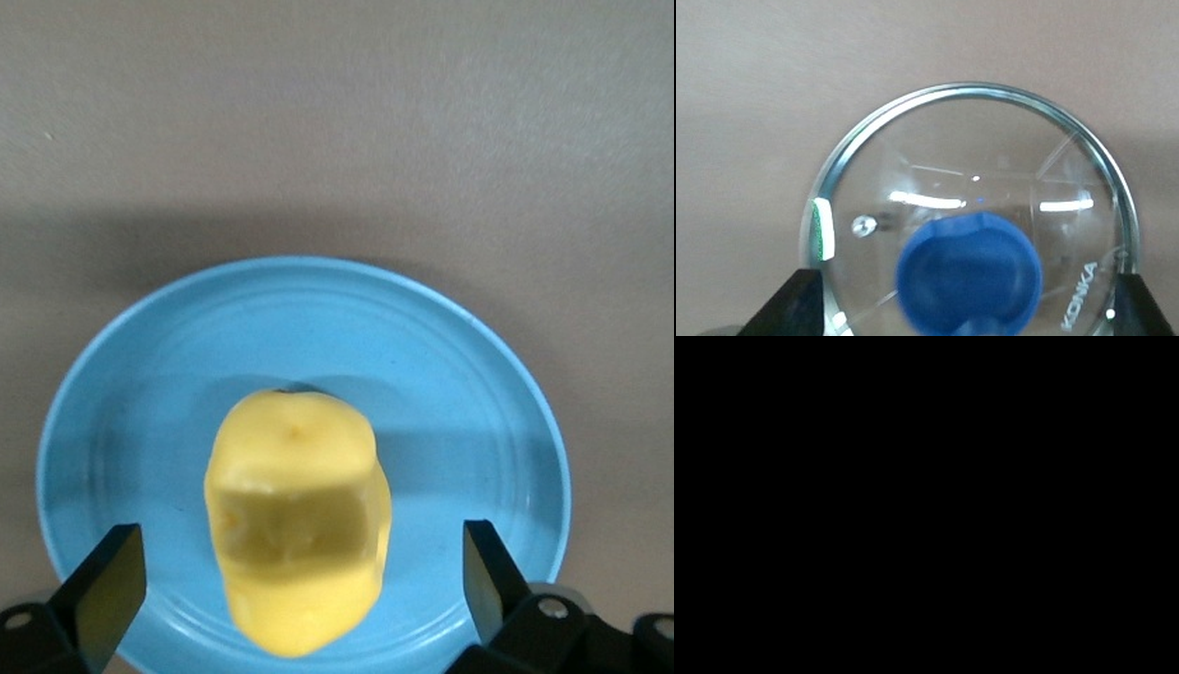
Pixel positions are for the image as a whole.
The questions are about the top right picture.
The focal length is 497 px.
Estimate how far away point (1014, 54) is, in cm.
26.0
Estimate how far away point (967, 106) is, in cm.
26.0
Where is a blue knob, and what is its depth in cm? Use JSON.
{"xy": [970, 283], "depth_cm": 21.2}
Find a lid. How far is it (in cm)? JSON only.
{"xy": [972, 185], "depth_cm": 26.0}
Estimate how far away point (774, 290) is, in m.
0.26
